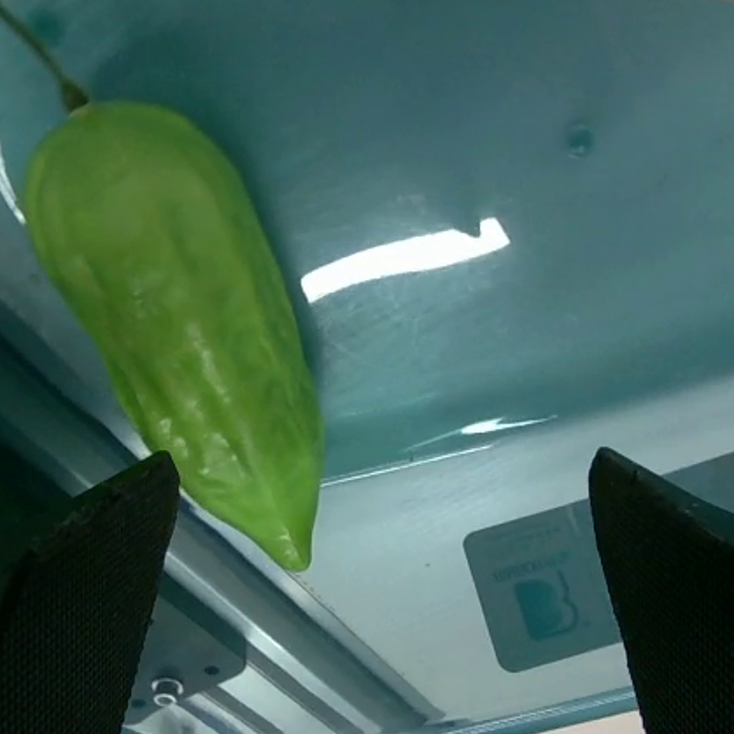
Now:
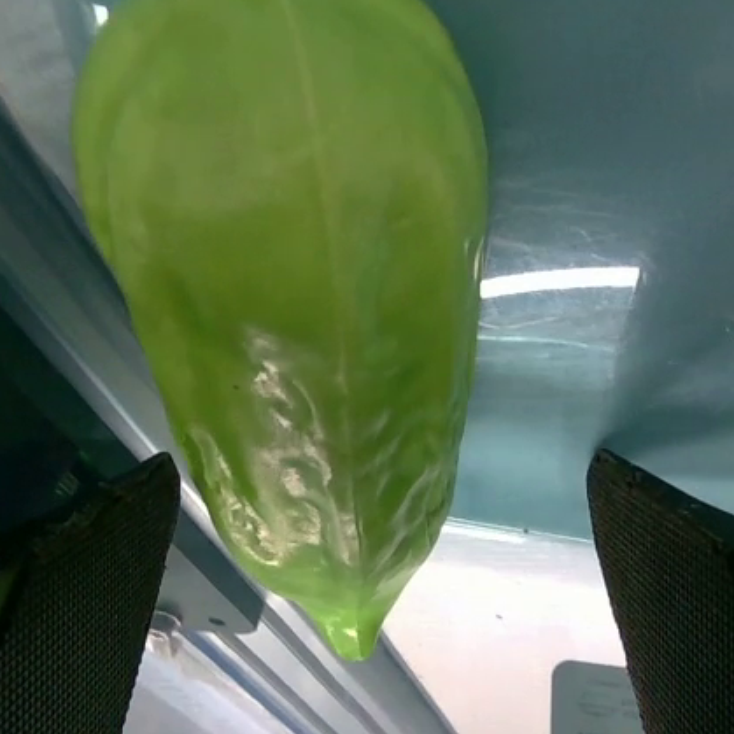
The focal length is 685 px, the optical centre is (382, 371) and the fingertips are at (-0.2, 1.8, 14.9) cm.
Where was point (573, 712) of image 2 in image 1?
[485, 561]
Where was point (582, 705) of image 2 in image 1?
[489, 554]
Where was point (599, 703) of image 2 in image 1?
[501, 548]
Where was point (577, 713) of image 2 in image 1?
[487, 561]
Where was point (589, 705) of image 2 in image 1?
[494, 552]
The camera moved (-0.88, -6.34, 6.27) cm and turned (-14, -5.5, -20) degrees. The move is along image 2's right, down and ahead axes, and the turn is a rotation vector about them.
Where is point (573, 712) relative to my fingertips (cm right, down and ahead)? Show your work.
Match in image 1: (485, 561)
Lens distortion: small
Without the rotation = (485, 561) rotated by (14, 5.5, 20) degrees = (505, 428)
Shift in y = 428 - 712 = -284 px
Pixels from centre = 428 - 371 = 57 px
Depth = (focal length · move down - pixels from centre · move ahead) / shift = (685 · (-6.34) - 57 · 6.27) / (-284) = (-4342.9 - 357.39) / (-284) = -4700.29 / (-284) = 16.6 cm
Right of the camera ≈ 4.7 cm
Down from the camera ≈ 8.5 cm
From the fingertips = (right, down, depth) - fingertips = (4.7, 8.5, 16.6) - (-0.2, 1.8, 14.9) = (4.9, 6.7, 1.7) cm
Between the fingers? no
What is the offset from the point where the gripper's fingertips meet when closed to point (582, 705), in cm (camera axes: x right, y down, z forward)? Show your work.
Match in image 1: (489, 554)
Lens distortion: small
Without the rotation = (489, 554) rotated by (14, 5.5, 20) degrees = (511, 423)
Shift in y = 423 - 705 = -282 px
Pixels from centre = 423 - 371 = 52 px
Depth = (focal length · move down - pixels from centre · move ahead) / shift = (685 · (-6.34) - 52 · 6.27) / (-282) = (-4342.9 - 326.04) / (-282) = -4668.94 / (-282) = 16.6 cm
Right of the camera ≈ 5.0 cm
Down from the camera ≈ 8.3 cm
From the fingertips = (right, down, depth) - fingertips = (5.0, 8.3, 16.6) - (-0.2, 1.8, 14.9) = (5.2, 6.5, 1.7) cm
Between the fingers? no
